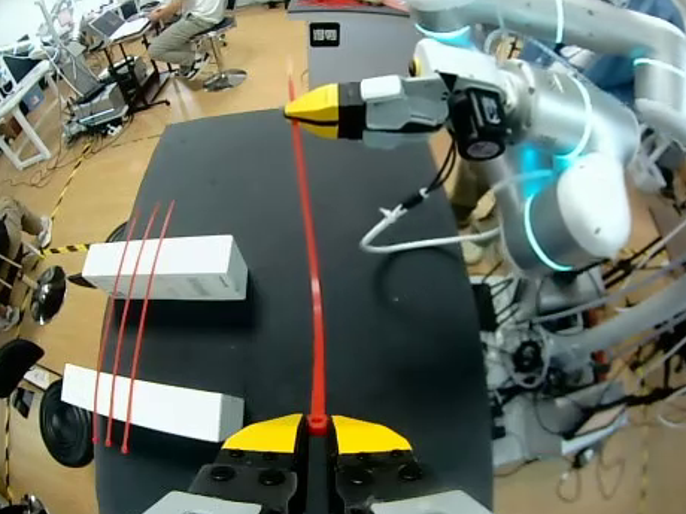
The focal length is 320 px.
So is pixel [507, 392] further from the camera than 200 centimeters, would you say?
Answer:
no
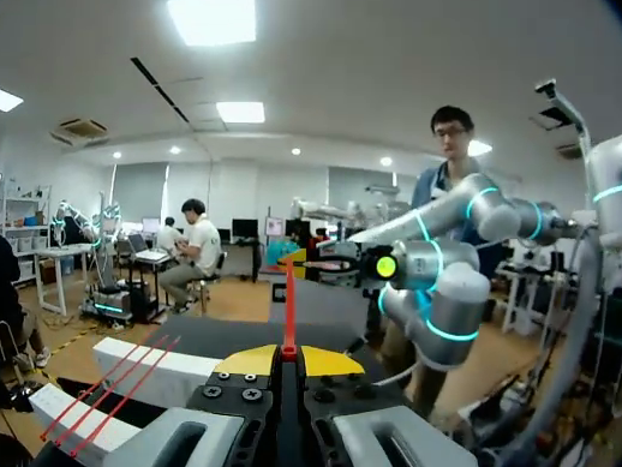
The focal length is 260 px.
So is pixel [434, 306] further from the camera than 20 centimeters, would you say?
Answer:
yes
